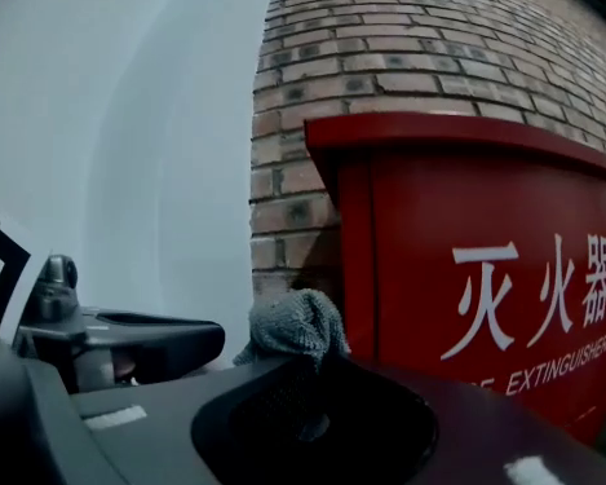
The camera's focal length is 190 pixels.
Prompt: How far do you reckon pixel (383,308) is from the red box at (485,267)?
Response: 0.059 meters

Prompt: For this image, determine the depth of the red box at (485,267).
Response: 0.076 meters

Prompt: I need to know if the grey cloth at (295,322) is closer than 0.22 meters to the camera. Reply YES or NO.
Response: YES

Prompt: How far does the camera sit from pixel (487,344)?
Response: 0.071 meters

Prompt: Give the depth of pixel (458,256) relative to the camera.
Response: 0.080 meters

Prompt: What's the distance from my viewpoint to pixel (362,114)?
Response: 0.083 meters

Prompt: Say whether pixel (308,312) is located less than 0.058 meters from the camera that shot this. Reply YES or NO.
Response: NO

